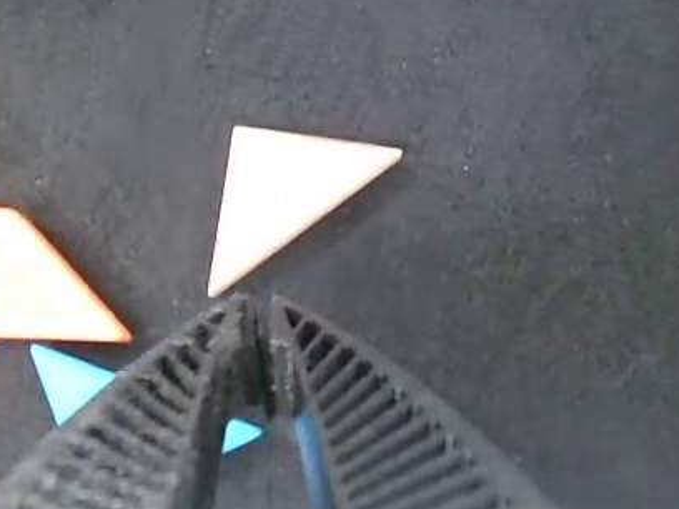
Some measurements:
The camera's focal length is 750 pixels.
Does the spot at pixel (90, 474) or the small blue triangle seen at (72, 376) sit farther from the camera?
Answer:
the small blue triangle seen at (72, 376)
How much is the distance from the pale tan triangle seen at (285, 200) to the small blue triangle seen at (72, 376)? A rough figure will do. Write numbers in words.
Answer:
five centimetres
distance from camera to the pale tan triangle seen at (285, 200)? A rough figure will do. Write numbers in words.
Answer:
fifteen centimetres
Range to the spot at pixel (117, 281)? A rough figure will do. Write numbers in words.
Answer:
sixteen centimetres
